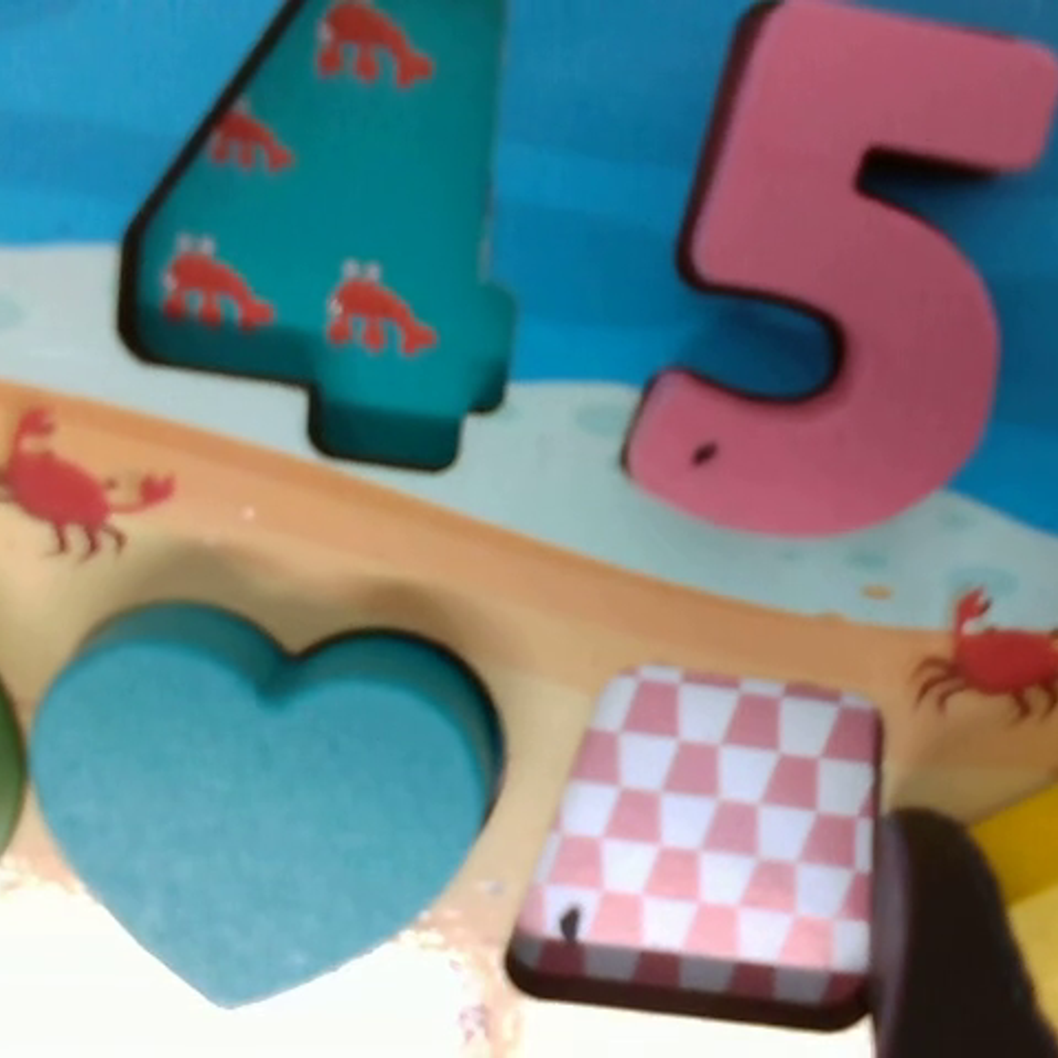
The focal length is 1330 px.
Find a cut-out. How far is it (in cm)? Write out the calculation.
Location: (303, 252)
Edge pixels: (128, 234), (483, 234)
Apparent size = 483 - 128 = 355 px
Physical size ≈ 2.8 cm
Depth = focal length × physical size / apparent size = 1330 × 2.8 / 355 = 10.5 cm
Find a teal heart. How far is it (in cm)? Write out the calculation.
Location: (263, 805)
Edge pixels: (117, 620), (413, 916)
Apparent size = √((413 - 117)² + (916 - 620)²) = 419 px
Physical size ≈ 3.5 cm
Depth = focal length × physical size / apparent size = 1330 × 3.5 / 419 = 11.1 cm
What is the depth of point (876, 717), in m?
0.122
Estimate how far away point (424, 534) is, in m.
0.111
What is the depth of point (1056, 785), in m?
0.119
